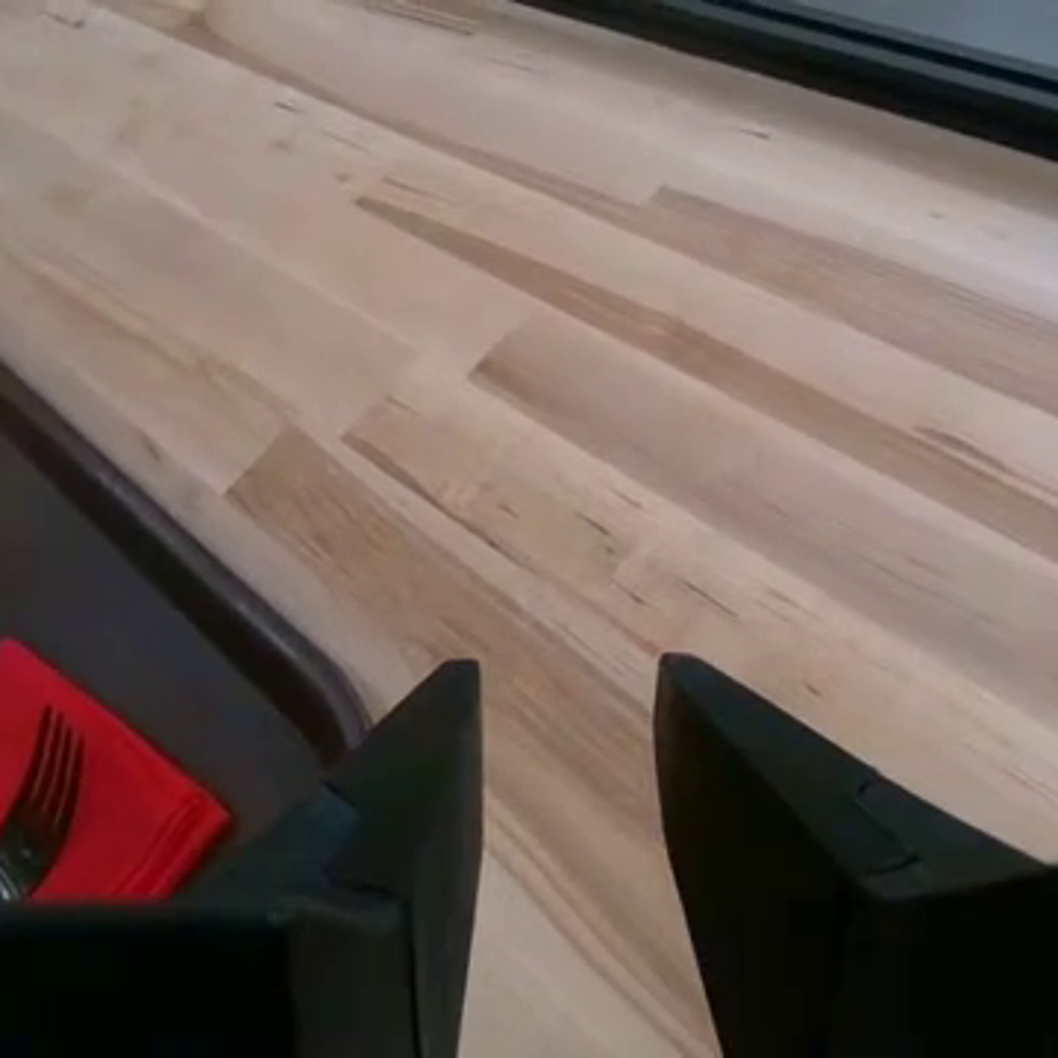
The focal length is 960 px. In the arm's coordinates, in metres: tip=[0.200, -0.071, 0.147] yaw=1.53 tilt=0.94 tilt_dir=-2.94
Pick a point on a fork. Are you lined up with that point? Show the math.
Fork: at (22, 853)
Going straight down, the gripper lands at: (706, 914)
Error right in the picture ≈ -0.202 m
Error up in the picture ≈ 0.023 m
Picture right, in the arm's axes = (cos(yaw), sin(yaw)) = (cos(1.53), sin(1.53)) = (0.041, 0.999)
Picture up, in the arm's axes = (-sin(yaw), cos(yaw)) = (-0.999, 0.041)
Move = error right × picture right + error up × picture up = -0.202 × (0.041, 0.999) + 0.023 × (-0.999, 0.041) = (-0.031, -0.201) m
Target = tip + move = (0.200, -0.071) + (-0.031, -0.201) = (0.169, -0.272) m
Distance to move = √((-0.031)² + (-0.201)²) = 0.203 m
Lined up (within 0.02 m)? 0.203 ≥ 0.02, so no
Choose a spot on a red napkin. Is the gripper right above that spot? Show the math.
Red napkin: at (151, 821)
Going straight down, the gripper lands at: (706, 914)
Error right in the picture ≈ -0.157 m
Error up in the picture ≈ 0.030 m
Picture right, in the arm's axes = (cos(yaw), sin(yaw)) = (cos(1.53), sin(1.53)) = (0.041, 0.999)
Picture up, in the arm's axes = (-sin(yaw), cos(yaw)) = (-0.999, 0.041)
Move = error right × picture right + error up × picture up = -0.157 × (0.041, 0.999) + 0.030 × (-0.999, 0.041) = (-0.036, -0.156) m
Target = tip + move = (0.200, -0.071) + (-0.036, -0.156) = (0.164, -0.227) m
Distance to move = √((-0.036)² + (-0.156)²) = 0.160 m
Lined up (within 0.02 m)? 0.160 ≥ 0.02, so no
